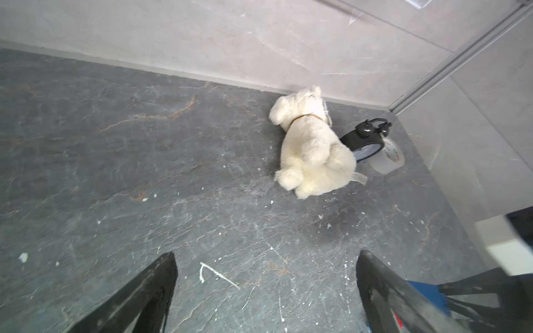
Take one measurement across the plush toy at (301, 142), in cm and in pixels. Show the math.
Physical size ≈ 22.0 cm
Opposite edges: (278, 98), (327, 192)
Apparent size = √((327 − 278)² + (192 − 98)²) = 106 px
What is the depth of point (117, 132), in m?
0.33
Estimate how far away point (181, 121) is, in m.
0.38
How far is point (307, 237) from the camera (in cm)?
36.4
